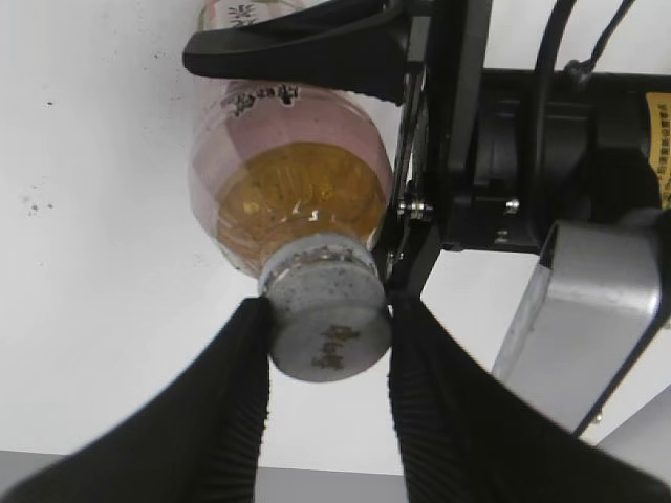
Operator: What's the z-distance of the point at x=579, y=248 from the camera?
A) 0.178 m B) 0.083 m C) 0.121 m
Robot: C
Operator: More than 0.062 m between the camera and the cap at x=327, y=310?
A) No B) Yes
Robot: B
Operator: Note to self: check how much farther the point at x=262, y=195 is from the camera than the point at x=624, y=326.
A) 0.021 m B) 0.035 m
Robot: A
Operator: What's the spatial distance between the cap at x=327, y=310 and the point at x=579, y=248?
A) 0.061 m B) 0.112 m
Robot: A
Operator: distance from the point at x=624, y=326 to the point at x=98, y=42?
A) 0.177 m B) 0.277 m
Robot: B
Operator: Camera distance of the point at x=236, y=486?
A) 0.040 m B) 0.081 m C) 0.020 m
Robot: B
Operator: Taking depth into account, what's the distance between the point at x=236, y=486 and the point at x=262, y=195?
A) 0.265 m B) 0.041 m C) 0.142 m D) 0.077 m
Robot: D
